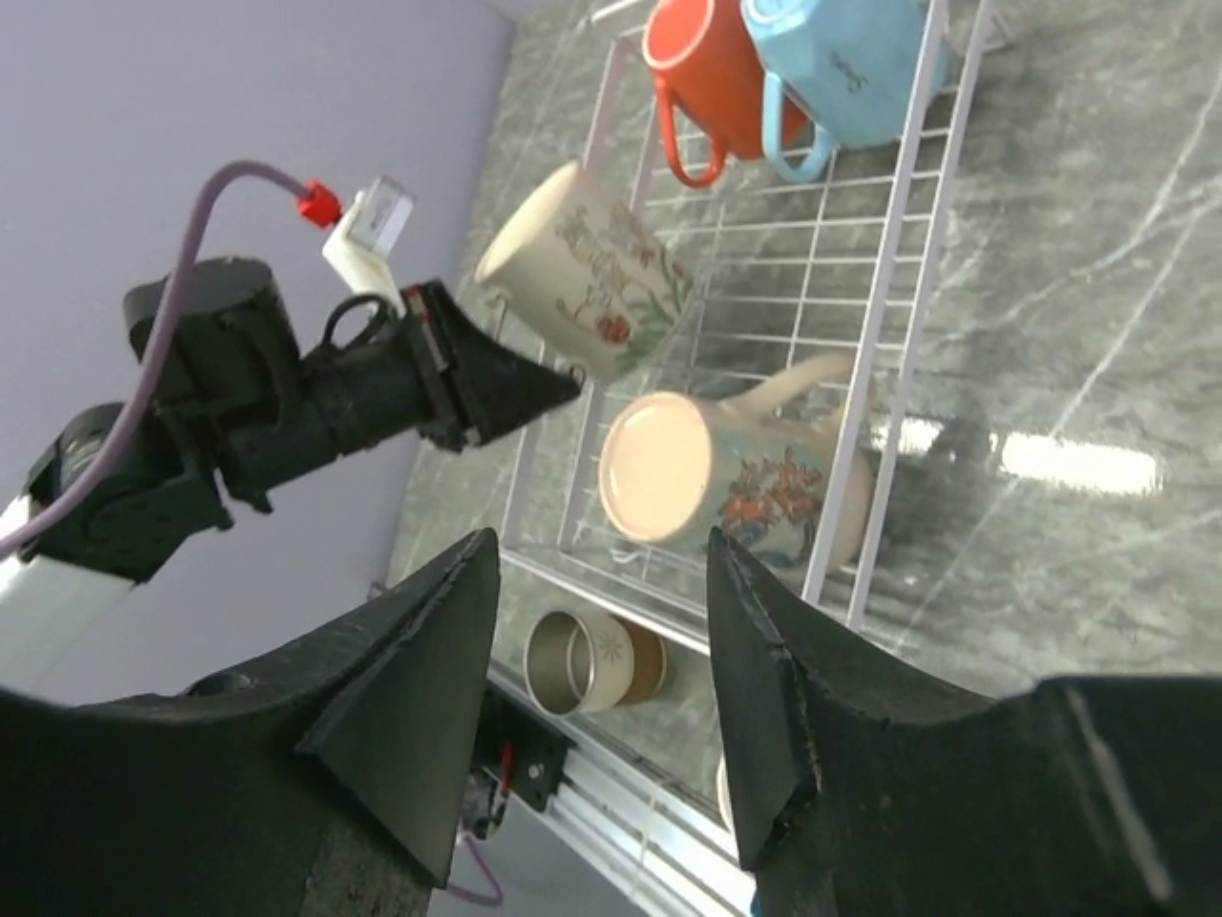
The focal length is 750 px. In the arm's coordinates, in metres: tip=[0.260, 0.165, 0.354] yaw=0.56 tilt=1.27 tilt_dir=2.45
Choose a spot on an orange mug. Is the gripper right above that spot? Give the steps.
Orange mug: pixel (697, 48)
Where the gripper would land: (1099, 611)
Offset right in the image ≈ -0.123 m
Offset up in the image ≈ 0.327 m
Image right, in the arm's axes = (cos(yaw), sin(yaw)) = (cos(0.56), sin(0.56)) = (0.847, 0.531)
Image up, in the arm's axes = (-sin(yaw), cos(yaw)) = (-0.531, 0.847)
Move = offset right × image right + offset up × image up = -0.123 × (0.847, 0.531) + 0.327 × (-0.531, 0.847) = (-0.278, 0.212) m
New position = tip + move = (0.260, 0.165) + (-0.278, 0.212) = (-0.018, 0.377) m
Distance to move = √((-0.278)² + 0.212²) = 0.350 m
Lined up (within 0.02 m)? 0.350 ≥ 0.02, so no
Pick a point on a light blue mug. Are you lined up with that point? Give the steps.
Light blue mug: pixel (842, 58)
Where the gripper would land: (1099, 611)
Offset right in the image ≈ -0.045 m
Offset up in the image ≈ 0.286 m
Image right, in the arm's axes = (cos(yaw), sin(yaw)) = (cos(0.56), sin(0.56)) = (0.847, 0.531)
Image up, in the arm's axes = (-sin(yaw), cos(yaw)) = (-0.531, 0.847)
Move = offset right × image right + offset up × image up = -0.045 × (0.847, 0.531) + 0.286 × (-0.531, 0.847) = (-0.190, 0.218) m
New position = tip + move = (0.260, 0.165) + (-0.190, 0.218) = (0.070, 0.383) m
Distance to move = √((-0.190)² + 0.218²) = 0.289 m
Lined up (within 0.02 m)? 0.289 ≥ 0.02, so no
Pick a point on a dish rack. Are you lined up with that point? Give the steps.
Dish rack: pixel (829, 258)
Where the gripper would land: (1099, 611)
Offset right in the image ≈ -0.131 m
Offset up in the image ≈ 0.250 m
Image right, in the arm's axes = (cos(yaw), sin(yaw)) = (cos(0.56), sin(0.56)) = (0.847, 0.531)
Image up, in the arm's axes = (-sin(yaw), cos(yaw)) = (-0.531, 0.847)
Move = offset right × image right + offset up × image up = -0.131 × (0.847, 0.531) + 0.250 × (-0.531, 0.847) = (-0.244, 0.142) m
New position = tip + move = (0.260, 0.165) + (-0.244, 0.142) = (0.016, 0.307) m
Distance to move = √((-0.244)² + 0.142²) = 0.282 m
Lined up (within 0.02 m)? 0.282 ≥ 0.02, so no
